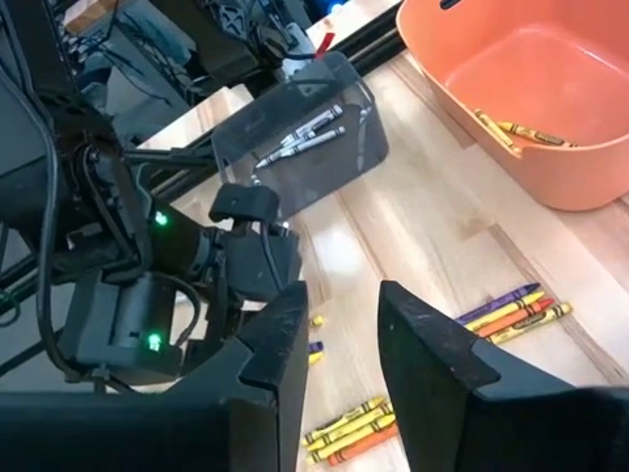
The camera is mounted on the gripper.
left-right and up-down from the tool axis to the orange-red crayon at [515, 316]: Right: 161 millimeters / down: 135 millimeters.
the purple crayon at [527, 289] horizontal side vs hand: Right.
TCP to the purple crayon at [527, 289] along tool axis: 229 millimeters.
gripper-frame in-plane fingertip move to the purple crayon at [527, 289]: Right: 176 millimeters / down: 117 millimeters.
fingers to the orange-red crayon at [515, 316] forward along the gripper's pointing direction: 213 millimeters.
